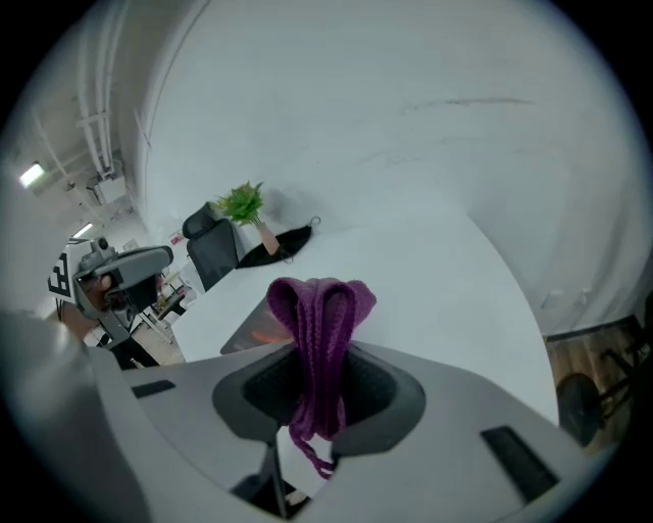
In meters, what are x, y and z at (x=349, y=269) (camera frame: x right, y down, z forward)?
(0.053, 0.015, 0.345)

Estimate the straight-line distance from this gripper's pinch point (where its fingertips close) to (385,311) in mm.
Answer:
153

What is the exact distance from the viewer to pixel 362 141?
36.6 cm

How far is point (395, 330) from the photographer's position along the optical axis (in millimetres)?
190

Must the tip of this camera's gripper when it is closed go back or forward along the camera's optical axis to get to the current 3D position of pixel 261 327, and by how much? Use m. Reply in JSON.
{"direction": "forward", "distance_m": 0.167}

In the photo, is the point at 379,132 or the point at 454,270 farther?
the point at 379,132

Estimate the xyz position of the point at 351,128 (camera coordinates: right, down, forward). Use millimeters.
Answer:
(72, -380, 353)

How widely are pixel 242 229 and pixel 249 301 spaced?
2.044ft

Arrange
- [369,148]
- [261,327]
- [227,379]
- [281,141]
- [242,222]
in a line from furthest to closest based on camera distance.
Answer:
[242,222] > [281,141] > [369,148] > [261,327] > [227,379]

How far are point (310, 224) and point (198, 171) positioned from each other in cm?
84.4

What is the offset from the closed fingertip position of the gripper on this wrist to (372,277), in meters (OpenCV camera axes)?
(0.099, -0.024, 0.188)

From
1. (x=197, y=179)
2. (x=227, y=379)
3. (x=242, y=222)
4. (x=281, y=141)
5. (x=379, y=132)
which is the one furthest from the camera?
(x=197, y=179)

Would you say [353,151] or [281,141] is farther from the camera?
[281,141]

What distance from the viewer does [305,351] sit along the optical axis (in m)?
0.08

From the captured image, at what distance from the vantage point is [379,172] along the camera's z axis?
40.0 centimetres

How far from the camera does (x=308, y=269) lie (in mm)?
411

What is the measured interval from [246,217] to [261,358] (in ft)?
1.77

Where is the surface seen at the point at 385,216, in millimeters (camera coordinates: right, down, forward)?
(193, -151, 473)

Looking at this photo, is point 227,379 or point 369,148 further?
point 369,148

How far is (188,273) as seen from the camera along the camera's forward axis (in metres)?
1.24

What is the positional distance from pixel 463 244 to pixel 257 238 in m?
0.89

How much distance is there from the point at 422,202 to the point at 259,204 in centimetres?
50.5

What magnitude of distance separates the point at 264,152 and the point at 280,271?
0.47m

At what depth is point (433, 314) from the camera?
185 millimetres

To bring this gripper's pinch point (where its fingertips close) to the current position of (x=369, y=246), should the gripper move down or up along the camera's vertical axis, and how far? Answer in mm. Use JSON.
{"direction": "up", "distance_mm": 94}

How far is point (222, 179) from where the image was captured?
0.67 meters

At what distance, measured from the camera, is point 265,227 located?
1.909ft
